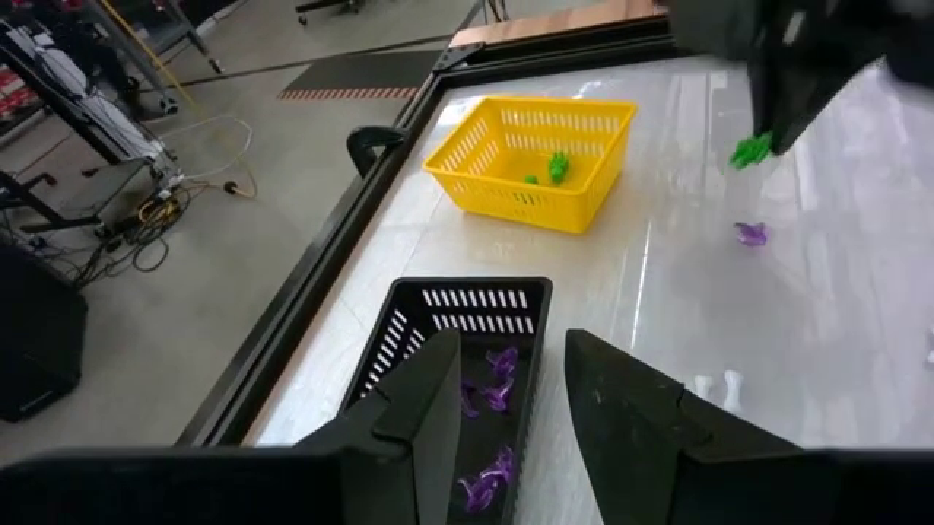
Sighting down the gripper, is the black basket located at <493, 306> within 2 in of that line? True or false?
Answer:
False
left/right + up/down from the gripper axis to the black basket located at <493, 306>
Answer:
0.2 in right; 3.0 in down
